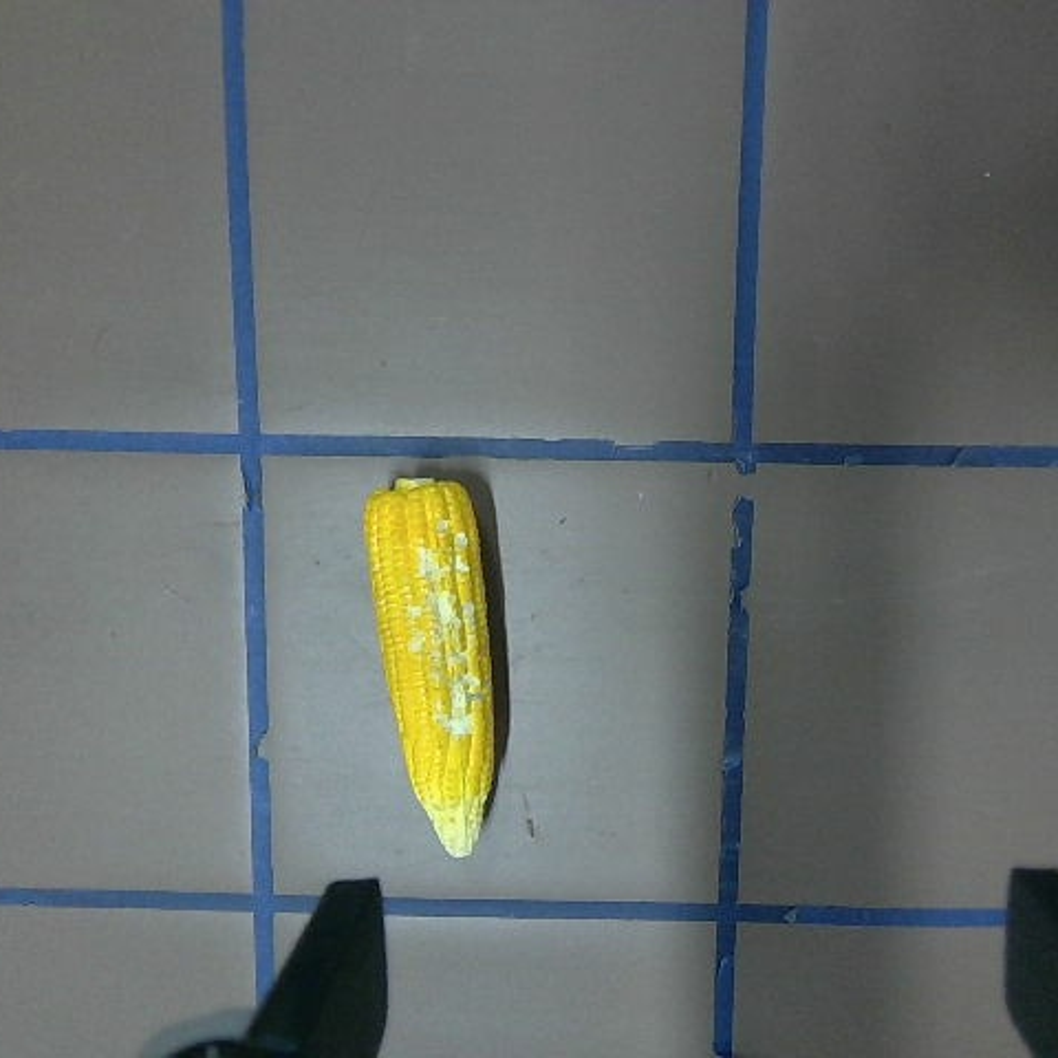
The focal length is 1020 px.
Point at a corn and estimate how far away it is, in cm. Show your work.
Position in the image: (417, 523)
Endpoints: (414, 480), (464, 855)
Apparent size = sqrt((464 - 414)^2 + (855 - 480)^2) = 378 px
Actual size: about 19.0 cm
Depth = focal length * actual size / apparent size = 1020 * 19.0 / 378 = 51.3 cm
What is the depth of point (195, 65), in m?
0.468
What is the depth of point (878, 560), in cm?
50.0
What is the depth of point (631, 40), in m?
0.465
